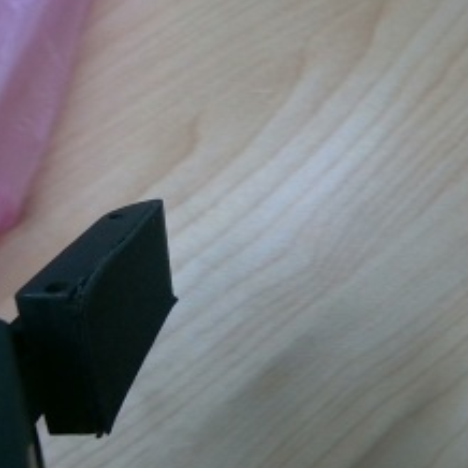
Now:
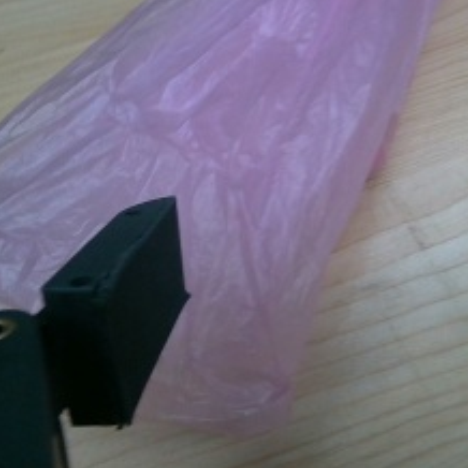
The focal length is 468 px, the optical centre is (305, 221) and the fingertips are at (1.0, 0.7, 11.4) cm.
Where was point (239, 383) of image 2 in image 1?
out of view
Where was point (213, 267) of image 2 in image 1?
out of view
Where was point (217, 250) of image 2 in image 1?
out of view
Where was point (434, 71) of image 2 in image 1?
[101, 73]
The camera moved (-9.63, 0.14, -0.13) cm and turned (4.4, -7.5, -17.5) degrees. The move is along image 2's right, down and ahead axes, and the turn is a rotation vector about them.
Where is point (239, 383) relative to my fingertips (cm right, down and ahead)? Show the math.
Match in image 1: out of view, so can't triangulate
Depth ≈ 13.3 cm
Right of the camera = (x - centre x) · depth / focal length = (239 - 305) · 13.3 / 468 = -1.9 cm
Down from the camera = (y - centre y) · depth / focal length = (383 - 221) · 13.3 / 468 = 4.6 cm
Offset = (right, down, depth) - fingertips = (-1.9, 4.6, 13.3) - (1.0, 0.7, 11.4) = (-2.9, 3.9, 1.9) cm
Between the fingers? no
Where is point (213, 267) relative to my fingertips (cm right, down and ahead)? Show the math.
Match in image 1: out of view, so can't triangulate
Depth ≈ 14.7 cm
Right of the camera = (x - centre x) · depth / focal length = (213 - 305) · 14.7 / 468 = -2.9 cm
Down from the camera = (y - centre y) · depth / focal length = (267 - 221) · 14.7 / 468 = 1.4 cm
Offset = (right, down, depth) - fingertips = (-2.9, 1.4, 14.7) - (1.0, 0.7, 11.4) = (-3.9, 0.7, 3.3) cm
Between the fingers? no
